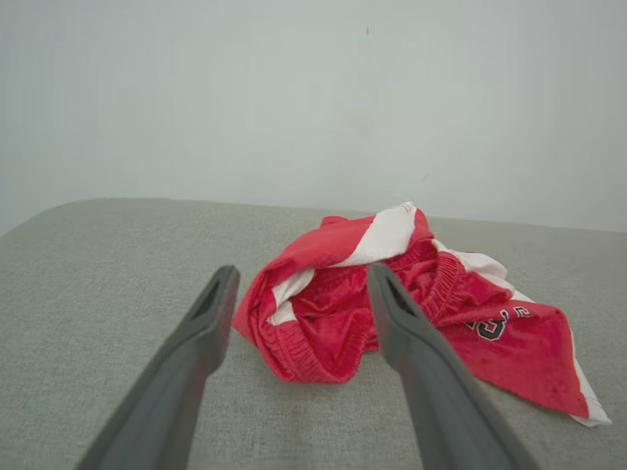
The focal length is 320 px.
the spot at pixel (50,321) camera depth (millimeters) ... 227
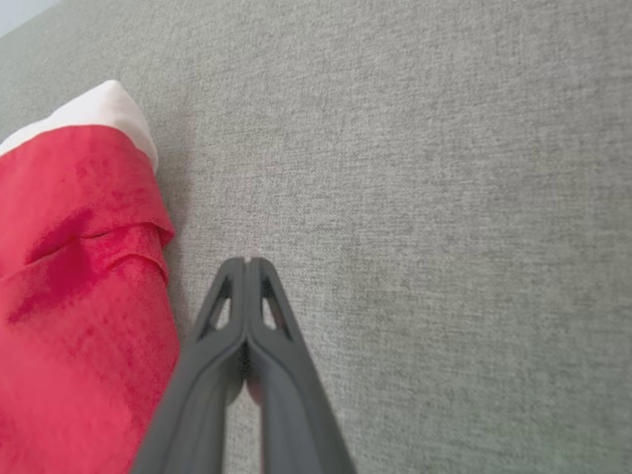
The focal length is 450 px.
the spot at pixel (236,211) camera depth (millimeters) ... 179
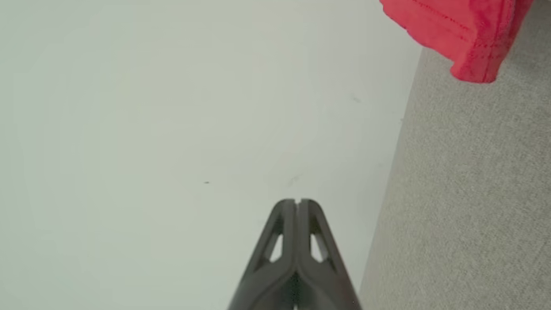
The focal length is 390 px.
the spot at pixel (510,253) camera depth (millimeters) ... 204
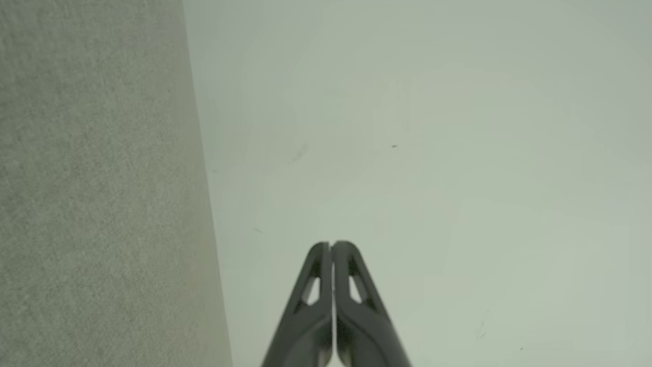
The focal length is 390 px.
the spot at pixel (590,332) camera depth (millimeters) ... 687
